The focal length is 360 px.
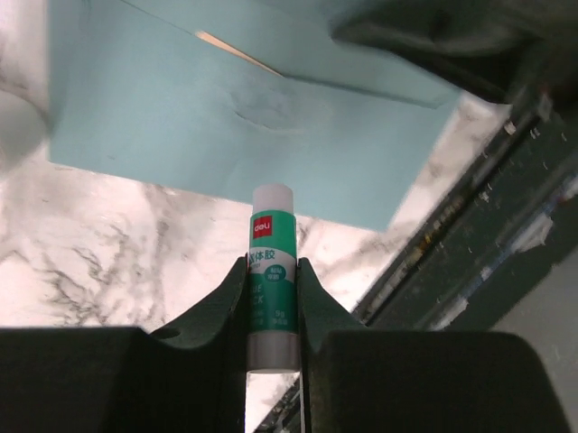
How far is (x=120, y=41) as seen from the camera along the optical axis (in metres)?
0.17

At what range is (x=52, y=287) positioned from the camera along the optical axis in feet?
0.80

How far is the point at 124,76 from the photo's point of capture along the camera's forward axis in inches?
7.07

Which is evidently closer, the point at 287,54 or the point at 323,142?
the point at 287,54

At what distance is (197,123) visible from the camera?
0.20 metres

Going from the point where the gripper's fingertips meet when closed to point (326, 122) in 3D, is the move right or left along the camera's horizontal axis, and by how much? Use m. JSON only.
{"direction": "right", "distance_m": 0.027}

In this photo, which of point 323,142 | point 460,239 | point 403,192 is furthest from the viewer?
point 460,239

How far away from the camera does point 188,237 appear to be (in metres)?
0.24

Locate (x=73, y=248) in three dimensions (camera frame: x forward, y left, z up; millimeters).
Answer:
(230, 143, -18)

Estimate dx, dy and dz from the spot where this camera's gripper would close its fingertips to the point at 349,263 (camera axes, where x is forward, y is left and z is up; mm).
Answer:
(127, -52, -15)

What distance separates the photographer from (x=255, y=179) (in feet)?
0.73

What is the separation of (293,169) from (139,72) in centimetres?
10.0

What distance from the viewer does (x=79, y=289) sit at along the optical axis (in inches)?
9.79

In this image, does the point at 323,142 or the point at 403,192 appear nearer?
the point at 323,142

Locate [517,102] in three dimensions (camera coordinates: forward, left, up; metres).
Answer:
(0.225, -0.145, 0.076)

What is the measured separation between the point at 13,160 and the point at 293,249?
12.8 cm

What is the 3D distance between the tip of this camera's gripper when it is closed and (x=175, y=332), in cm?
7.7

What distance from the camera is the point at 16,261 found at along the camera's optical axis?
0.23 m

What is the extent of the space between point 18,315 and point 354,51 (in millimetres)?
288

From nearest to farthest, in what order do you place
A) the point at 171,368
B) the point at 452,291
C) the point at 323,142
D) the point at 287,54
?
1. the point at 171,368
2. the point at 287,54
3. the point at 323,142
4. the point at 452,291

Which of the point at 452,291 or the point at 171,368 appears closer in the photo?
the point at 171,368

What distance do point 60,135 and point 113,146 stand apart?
27mm

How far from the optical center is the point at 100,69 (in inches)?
6.94

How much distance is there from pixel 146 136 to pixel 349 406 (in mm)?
197

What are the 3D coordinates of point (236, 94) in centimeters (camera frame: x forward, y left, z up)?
(19.3, 3.1, 6.9)

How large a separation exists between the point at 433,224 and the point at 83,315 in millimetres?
273

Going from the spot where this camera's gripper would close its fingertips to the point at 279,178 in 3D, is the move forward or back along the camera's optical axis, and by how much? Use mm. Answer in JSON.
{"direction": "forward", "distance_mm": 76}
